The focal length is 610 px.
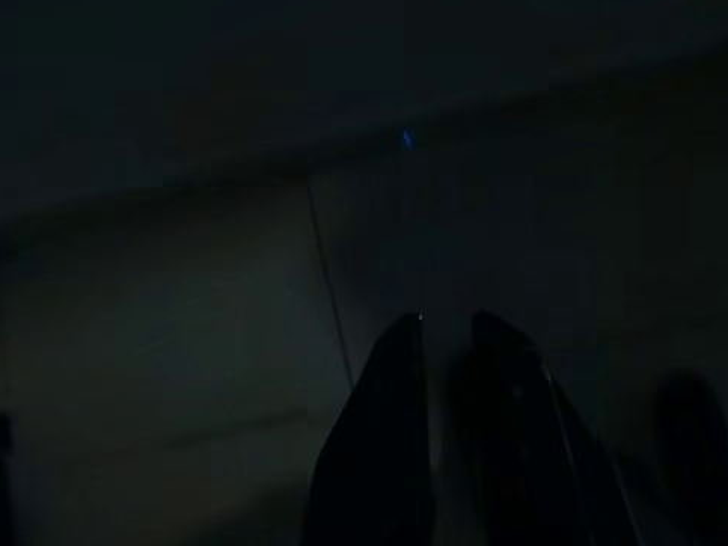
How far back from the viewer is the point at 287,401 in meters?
0.67

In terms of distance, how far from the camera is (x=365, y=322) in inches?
26.10

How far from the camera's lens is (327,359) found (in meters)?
0.67

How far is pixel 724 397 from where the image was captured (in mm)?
601

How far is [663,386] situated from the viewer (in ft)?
2.00

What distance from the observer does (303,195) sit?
0.68 metres

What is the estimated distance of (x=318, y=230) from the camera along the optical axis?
67.7cm

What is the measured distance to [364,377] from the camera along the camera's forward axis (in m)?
0.12

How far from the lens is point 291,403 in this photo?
673 mm
